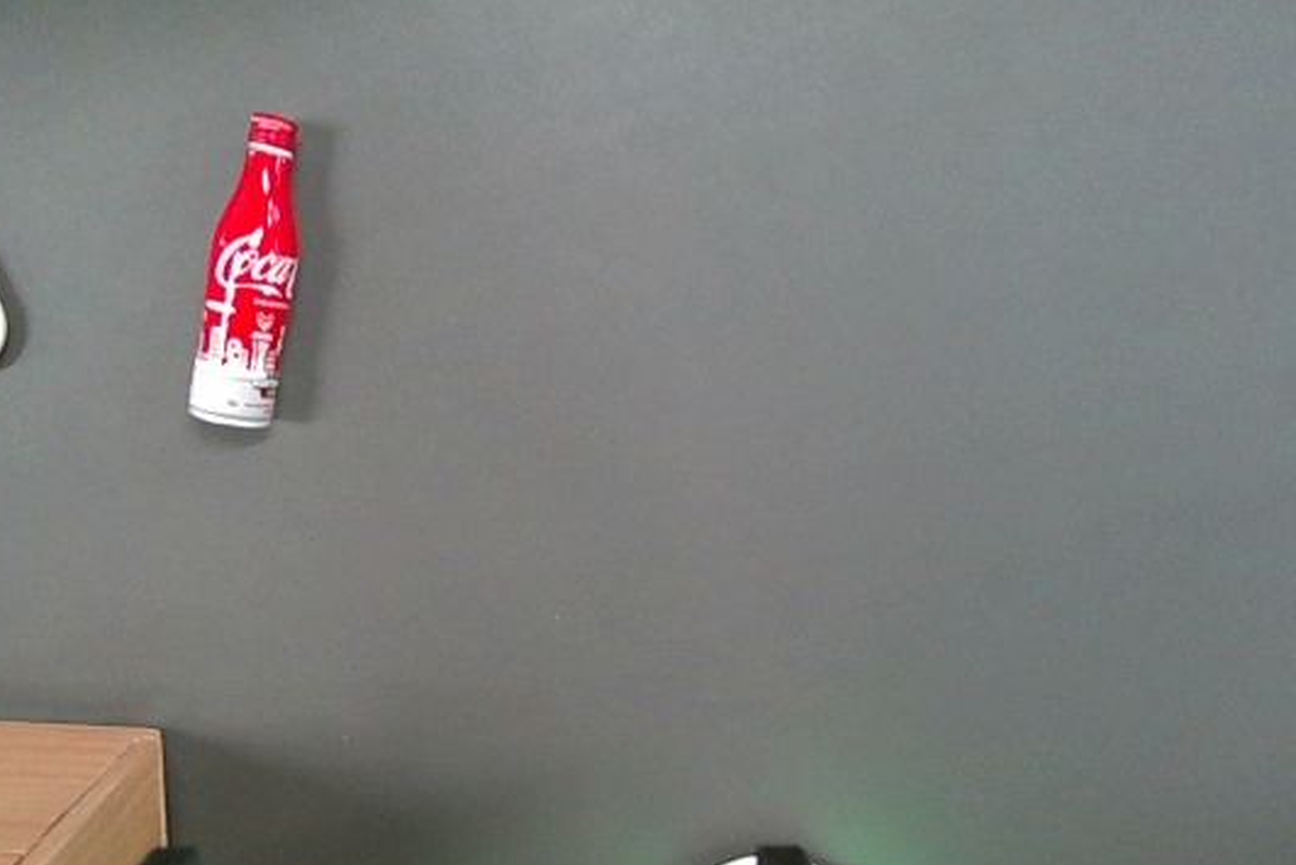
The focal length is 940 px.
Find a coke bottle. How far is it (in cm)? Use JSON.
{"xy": [254, 259], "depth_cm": 56.2}
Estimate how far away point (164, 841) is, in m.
0.689
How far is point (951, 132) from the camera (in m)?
0.584
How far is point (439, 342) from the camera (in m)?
0.612
